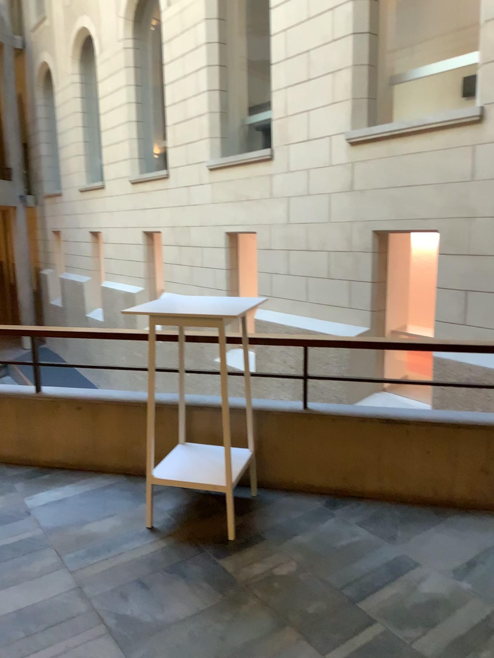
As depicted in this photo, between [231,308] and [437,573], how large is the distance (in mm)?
1565

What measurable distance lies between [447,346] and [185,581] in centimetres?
183

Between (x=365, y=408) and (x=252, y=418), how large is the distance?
0.68 meters

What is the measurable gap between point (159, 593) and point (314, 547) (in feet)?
2.57

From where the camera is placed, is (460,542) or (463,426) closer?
(460,542)

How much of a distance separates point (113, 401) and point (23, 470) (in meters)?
0.77

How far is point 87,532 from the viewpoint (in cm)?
284

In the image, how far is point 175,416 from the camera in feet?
11.1

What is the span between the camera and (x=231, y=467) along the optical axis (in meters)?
2.84

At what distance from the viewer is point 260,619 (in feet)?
7.26

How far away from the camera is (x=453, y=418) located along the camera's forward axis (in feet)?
10.0

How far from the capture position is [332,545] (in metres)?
2.71

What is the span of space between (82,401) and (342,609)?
2.08m

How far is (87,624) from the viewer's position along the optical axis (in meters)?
2.18

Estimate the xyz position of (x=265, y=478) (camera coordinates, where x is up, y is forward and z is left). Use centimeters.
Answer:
(-96, 334, -12)

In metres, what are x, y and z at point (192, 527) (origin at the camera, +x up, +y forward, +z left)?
(-1.08, 2.87, 0.28)

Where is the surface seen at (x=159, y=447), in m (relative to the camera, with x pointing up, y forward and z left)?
(-0.76, 3.32, 0.53)

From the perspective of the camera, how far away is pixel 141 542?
2.75m

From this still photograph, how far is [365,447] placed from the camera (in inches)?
125
